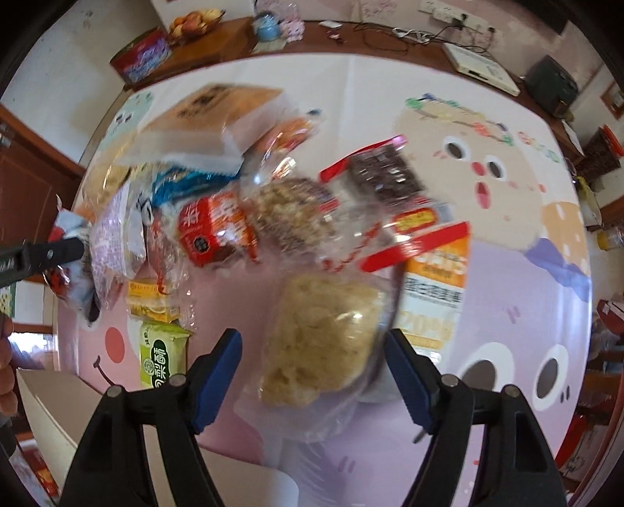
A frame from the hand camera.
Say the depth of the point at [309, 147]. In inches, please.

6.7 inches

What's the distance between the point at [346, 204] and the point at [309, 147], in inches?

2.7 inches

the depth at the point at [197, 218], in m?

0.130 meters

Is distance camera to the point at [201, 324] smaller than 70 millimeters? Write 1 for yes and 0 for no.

0

